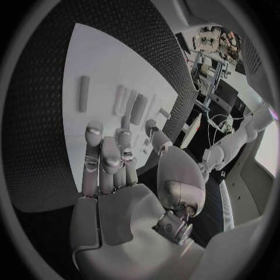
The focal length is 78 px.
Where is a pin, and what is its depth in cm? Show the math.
Location: (84, 94)
Endpoints: (81, 112), (85, 75)
Size in pixels = sqrt((85 - 81)^2 + (112 - 75)^2) = 37 px
Real size: about 5.2 cm
Depth = focal length * real size / size in pixels = 78 * 5.2 / 37 = 11.0 cm
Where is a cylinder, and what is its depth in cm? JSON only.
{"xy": [139, 108], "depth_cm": 17.8}
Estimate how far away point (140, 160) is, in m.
0.417
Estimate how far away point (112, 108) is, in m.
0.168
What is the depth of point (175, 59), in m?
0.193
